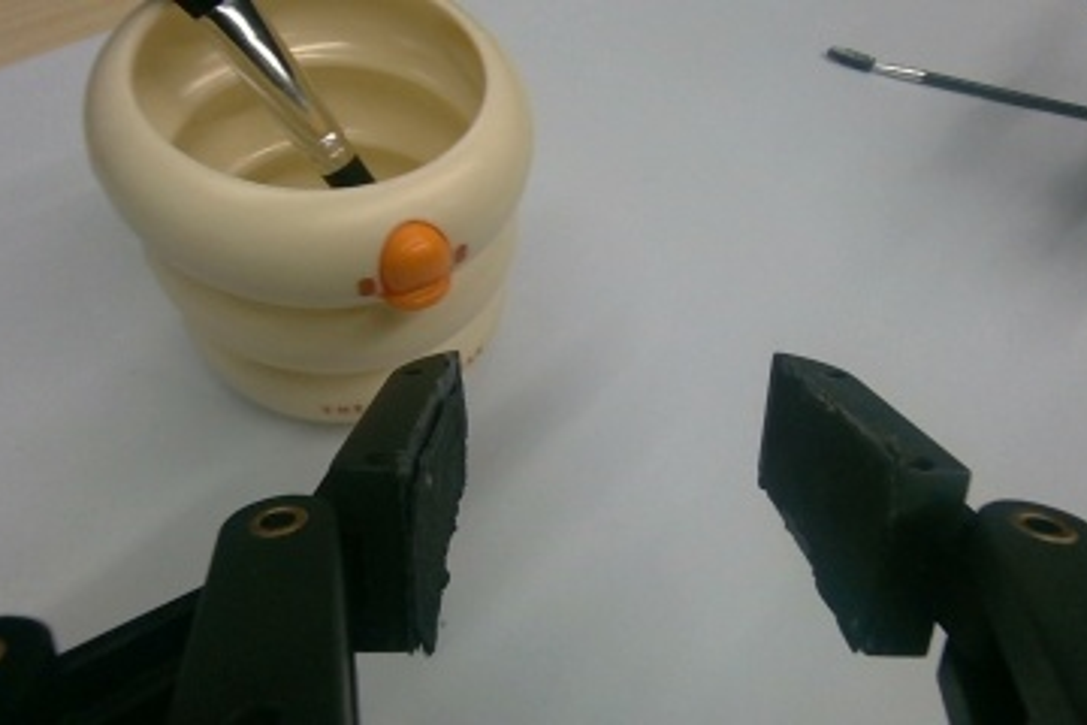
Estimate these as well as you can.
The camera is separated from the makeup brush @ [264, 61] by 6 inches.
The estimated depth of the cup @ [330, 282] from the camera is 5 inches.
